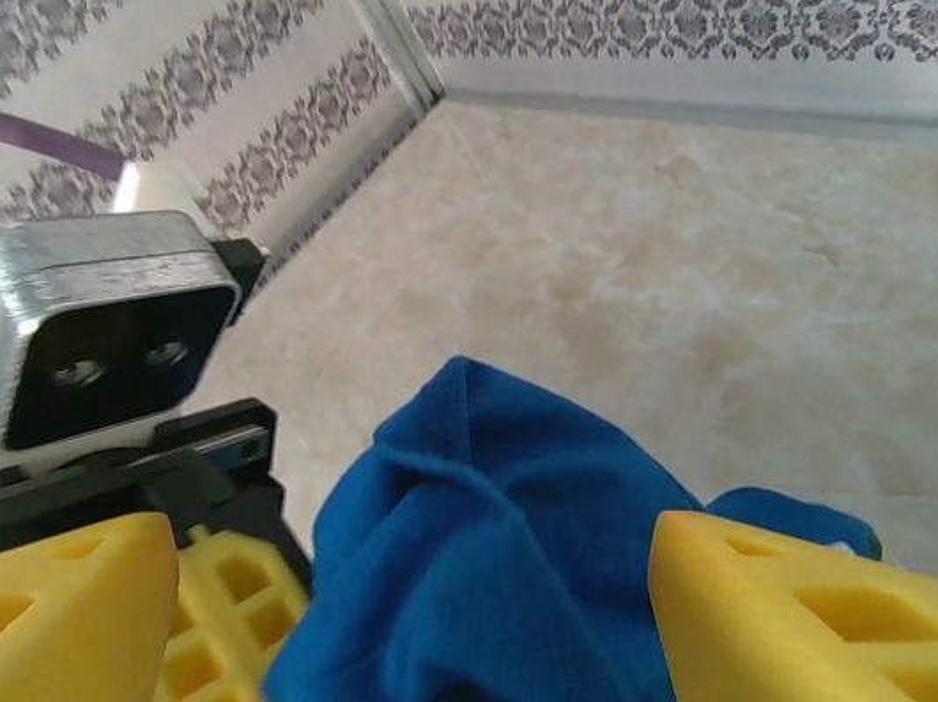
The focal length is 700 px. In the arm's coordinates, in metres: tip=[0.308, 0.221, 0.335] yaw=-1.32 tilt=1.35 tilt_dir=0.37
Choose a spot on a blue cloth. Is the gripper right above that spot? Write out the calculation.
Blue cloth: pixel (482, 541)
Going straight down, the gripper lands at: (506, 637)
Offset right in the picture ≈ -0.002 m
Offset up in the picture ≈ 0.017 m
Picture right, in the arm's axes = (cos(yaw), sin(yaw)) = (cos(-1.32), sin(-1.32)) = (0.248, -0.969)
Picture up, in the arm's axes = (-sin(yaw), cos(yaw)) = (0.969, 0.248)
Move = offset right · picture right + offset up · picture up = -0.002 · (0.248, -0.969) + 0.017 · (0.969, 0.248) = (0.016, 0.006) m
Goal = tip + move = (0.308, 0.221) + (0.016, 0.006) = (0.324, 0.227) m
Length of the move = √(0.016² + 0.006²) = 0.017 m
Lined up (within 0.02 m)? 0.017 < 0.02, so yes
